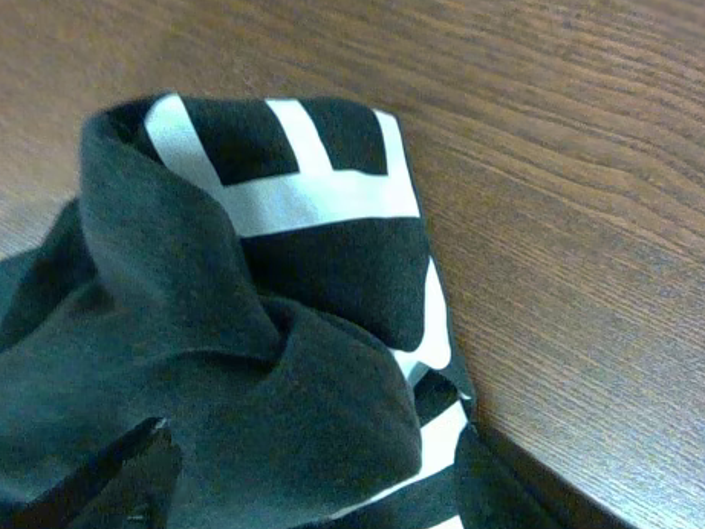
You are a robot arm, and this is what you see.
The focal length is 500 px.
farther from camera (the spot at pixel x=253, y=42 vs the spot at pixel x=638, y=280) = spot at pixel x=253, y=42
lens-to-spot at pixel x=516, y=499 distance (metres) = 0.07
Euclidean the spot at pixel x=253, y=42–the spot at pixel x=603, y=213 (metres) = 0.15
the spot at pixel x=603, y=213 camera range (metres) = 0.18
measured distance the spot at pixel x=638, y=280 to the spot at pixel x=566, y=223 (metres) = 0.03
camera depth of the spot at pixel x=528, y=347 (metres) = 0.19
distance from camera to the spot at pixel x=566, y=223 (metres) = 0.18
